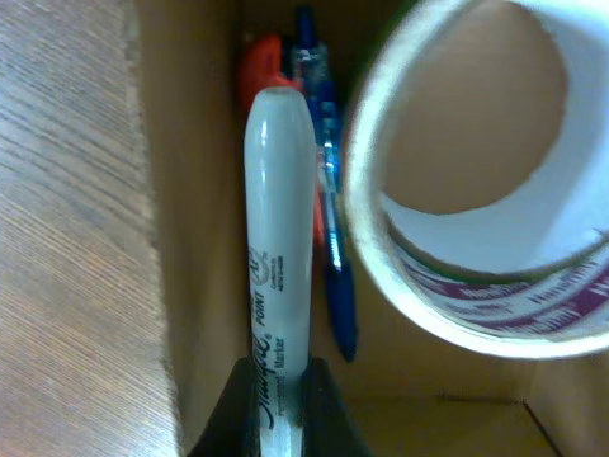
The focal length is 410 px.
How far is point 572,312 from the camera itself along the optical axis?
0.354ft

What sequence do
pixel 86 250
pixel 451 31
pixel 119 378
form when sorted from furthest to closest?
pixel 119 378 > pixel 86 250 > pixel 451 31

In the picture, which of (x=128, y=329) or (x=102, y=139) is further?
(x=128, y=329)

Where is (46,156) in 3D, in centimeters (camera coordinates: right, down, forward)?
(-10.6, -2.9, 16.2)

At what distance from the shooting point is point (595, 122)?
0.14 metres

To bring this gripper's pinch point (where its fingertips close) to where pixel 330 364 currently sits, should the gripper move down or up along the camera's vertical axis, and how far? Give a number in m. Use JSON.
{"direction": "down", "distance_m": 0.031}

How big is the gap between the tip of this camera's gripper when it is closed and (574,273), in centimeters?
8.6

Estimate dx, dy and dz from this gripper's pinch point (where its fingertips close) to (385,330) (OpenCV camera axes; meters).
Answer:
(0.042, 0.012, 0.096)

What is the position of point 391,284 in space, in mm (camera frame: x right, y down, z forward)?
(20, 13, 97)

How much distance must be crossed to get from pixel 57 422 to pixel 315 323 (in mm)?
154

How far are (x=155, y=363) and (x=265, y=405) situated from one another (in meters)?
0.13

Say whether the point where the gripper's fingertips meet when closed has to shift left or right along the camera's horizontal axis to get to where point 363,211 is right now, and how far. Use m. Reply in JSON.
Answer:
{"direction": "right", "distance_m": 0.018}

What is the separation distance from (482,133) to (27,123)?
178mm

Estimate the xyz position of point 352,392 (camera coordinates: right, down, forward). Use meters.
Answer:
(0.023, 0.081, 0.204)

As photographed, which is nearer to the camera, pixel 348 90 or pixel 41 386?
pixel 348 90

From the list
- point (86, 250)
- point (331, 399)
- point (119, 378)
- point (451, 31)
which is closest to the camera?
point (331, 399)

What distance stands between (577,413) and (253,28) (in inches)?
9.06

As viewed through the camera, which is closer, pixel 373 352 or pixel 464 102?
pixel 464 102

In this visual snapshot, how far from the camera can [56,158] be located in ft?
0.53

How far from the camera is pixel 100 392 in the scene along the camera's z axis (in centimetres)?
20.8

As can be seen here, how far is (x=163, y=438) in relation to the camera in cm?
21.8

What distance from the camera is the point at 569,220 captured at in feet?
0.43

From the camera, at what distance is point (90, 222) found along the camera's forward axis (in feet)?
0.57

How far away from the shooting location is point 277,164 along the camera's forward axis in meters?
0.07

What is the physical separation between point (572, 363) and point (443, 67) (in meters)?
0.15

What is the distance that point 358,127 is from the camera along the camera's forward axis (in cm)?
8.5

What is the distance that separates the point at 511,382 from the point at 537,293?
10.7 centimetres
